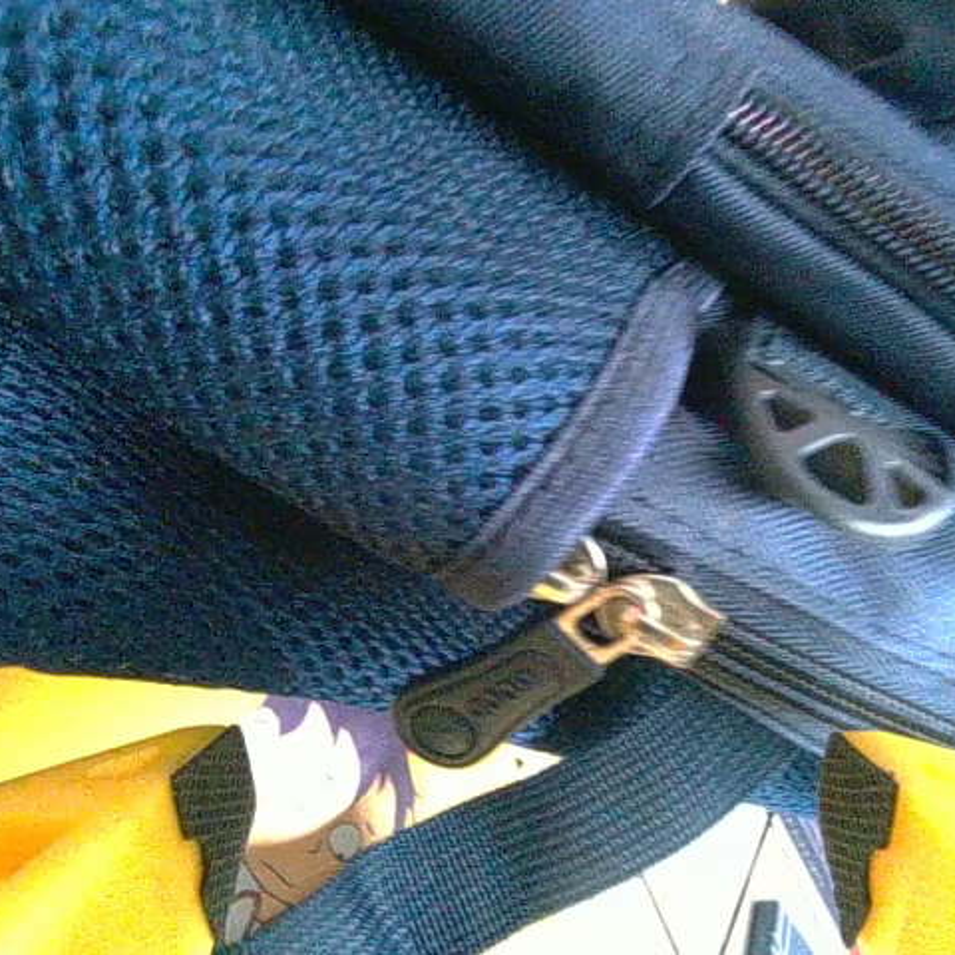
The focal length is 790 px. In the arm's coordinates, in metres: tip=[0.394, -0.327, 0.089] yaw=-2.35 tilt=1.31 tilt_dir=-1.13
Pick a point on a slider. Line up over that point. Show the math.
Slider: pixel (645, 623)
Going straight down, the gripper lands at: (477, 783)
Error right in the picture ≈ 0.000 m
Error up in the picture ≈ 0.014 m
Picture right, in the arm's axes = (cos(yaw), sin(yaw)) = (cos(-2.35), sin(-2.35)) = (-0.703, -0.711)
Picture up, in the arm's axes = (-sin(yaw), cos(yaw)) = (0.711, -0.703)
Move = error right × picture right + error up × picture up = 0.000 × (-0.703, -0.711) + 0.014 × (0.711, -0.703) = (0.010, -0.010) m
Target = tip + move = (0.394, -0.327) + (0.010, -0.010) = (0.404, -0.337) m
Length of the move = √(0.010² + (-0.010)²) = 0.014 m
Lined up to begin with (within 0.02 m)? 0.014 < 0.02, so yes
